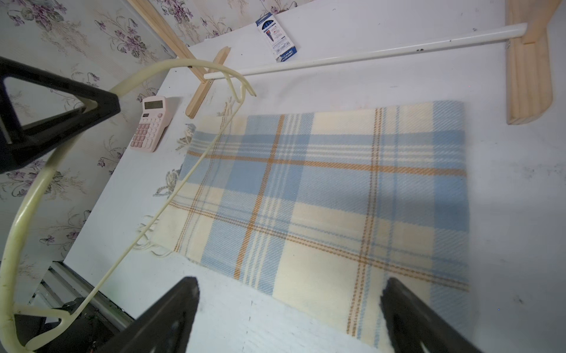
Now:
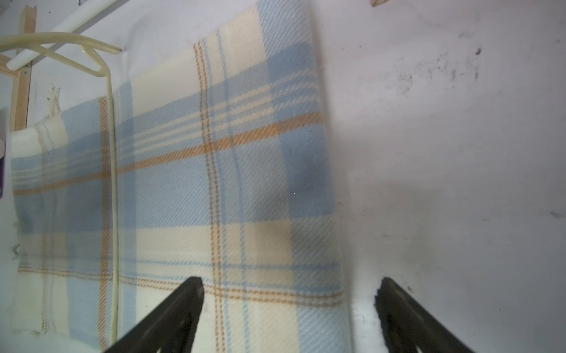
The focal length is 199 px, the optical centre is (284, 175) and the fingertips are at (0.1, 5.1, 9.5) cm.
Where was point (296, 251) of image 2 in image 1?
[437, 248]
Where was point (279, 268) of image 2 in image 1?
[420, 256]
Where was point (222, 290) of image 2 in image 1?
[367, 259]
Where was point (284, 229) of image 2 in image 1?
[429, 233]
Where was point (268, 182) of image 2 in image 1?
[419, 201]
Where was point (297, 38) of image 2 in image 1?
[459, 127]
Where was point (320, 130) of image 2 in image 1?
[465, 181]
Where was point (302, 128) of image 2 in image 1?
[455, 176]
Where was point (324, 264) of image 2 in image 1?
[460, 261]
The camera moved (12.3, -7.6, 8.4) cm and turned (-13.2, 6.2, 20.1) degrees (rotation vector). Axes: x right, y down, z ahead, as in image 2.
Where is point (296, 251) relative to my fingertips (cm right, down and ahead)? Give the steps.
In image 1: (437, 248)
Lens distortion: small
Without the rotation = (437, 248) rotated by (13.2, -6.2, -20.1) degrees = (409, 150)
Shift in x = 409 - 296 = 113 px
Pixels from centre = 409 - 284 = 125 px
Depth = (focal length · move right - pixels from centre · move ahead) / shift = (199 · 12.3 - 125 · 8.4) / 113 = (2447.7 - 1050) / 113 = 1397.7 / 113 = 12.4 cm
Right of the camera ≈ 0.7 cm
Down from the camera ≈ 4.4 cm
From the fingertips = (right, down, depth) - fingertips = (0.7, 4.4, 12.4) - (0.1, 5.1, 9.5) = (0.6, -0.7, 2.9) cm
Would the fingertips close on that exact spot? no
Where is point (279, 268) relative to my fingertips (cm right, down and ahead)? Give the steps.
In image 1: (420, 256)
Lens distortion: small
Without the rotation = (420, 256) rotated by (13.2, -6.2, -20.1) degrees = (396, 162)
Shift in x = 396 - 279 = 117 px
Pixels from centre = 396 - 284 = 112 px
Depth = (focal length · move right - pixels from centre · move ahead) / shift = (199 · 12.3 - 112 · 8.4) / 117 = (2447.7 - 940.8) / 117 = 1506.9 / 117 = 12.9 cm
Right of the camera ≈ -0.4 cm
Down from the camera ≈ 5.6 cm
From the fingertips = (right, down, depth) - fingertips = (-0.4, 5.6, 12.9) - (0.1, 5.1, 9.5) = (-0.5, 0.5, 3.4) cm
Would the fingertips close on that exact spot? no
